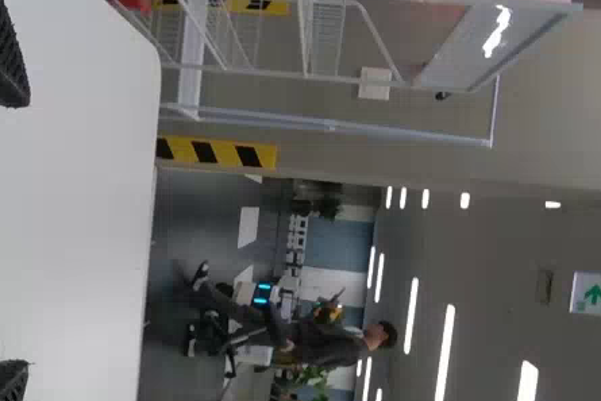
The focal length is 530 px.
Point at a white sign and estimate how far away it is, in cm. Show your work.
Location: (596, 290)
Edge pixels: (593, 315), (596, 273)
Size in pixels = sqrt((596 - 593)**2 + (315 - 273)**2) = 42 px
Physical size ~ 23.0 cm
Depth = focal length * physical size / size in pixels = 530 * 23.0 / 42 = 290.2 cm
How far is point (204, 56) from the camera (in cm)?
224.1
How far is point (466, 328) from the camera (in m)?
5.648
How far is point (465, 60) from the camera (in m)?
1.384
